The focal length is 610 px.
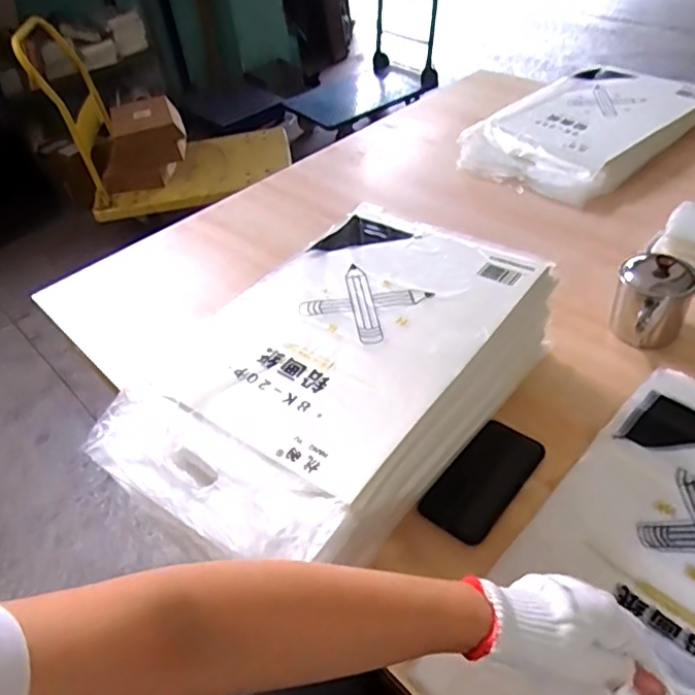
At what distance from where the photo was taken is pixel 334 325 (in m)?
0.649

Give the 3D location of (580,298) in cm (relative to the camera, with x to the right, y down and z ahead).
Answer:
(35.9, -7.6, 93.8)

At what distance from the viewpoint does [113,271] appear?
1.089 m

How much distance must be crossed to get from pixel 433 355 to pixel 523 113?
851 mm

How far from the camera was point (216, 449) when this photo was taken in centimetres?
56.0

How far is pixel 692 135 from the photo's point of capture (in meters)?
1.213

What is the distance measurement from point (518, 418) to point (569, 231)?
451mm

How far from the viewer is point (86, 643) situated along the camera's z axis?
31.7 centimetres

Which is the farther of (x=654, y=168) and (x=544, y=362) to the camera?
(x=654, y=168)

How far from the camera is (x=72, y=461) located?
186.9 centimetres

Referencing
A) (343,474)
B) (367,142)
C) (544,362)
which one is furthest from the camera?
(367,142)

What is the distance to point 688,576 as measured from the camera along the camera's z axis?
0.570 meters

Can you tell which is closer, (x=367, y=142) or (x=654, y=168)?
(x=654, y=168)

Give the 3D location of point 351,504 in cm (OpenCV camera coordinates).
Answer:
(0.3, 12.9, 49.7)

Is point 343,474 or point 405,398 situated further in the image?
point 405,398

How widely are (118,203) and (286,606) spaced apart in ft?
8.543

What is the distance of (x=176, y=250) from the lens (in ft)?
3.677

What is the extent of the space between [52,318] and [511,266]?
741 millimetres

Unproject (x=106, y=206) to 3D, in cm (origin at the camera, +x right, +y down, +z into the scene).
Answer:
(-104.8, -61.3, 264.3)

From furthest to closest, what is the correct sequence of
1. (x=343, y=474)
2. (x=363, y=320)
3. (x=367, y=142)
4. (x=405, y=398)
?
(x=367, y=142), (x=363, y=320), (x=405, y=398), (x=343, y=474)

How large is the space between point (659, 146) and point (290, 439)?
38.92 inches

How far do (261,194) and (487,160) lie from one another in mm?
454

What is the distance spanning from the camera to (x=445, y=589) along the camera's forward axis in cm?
39.9
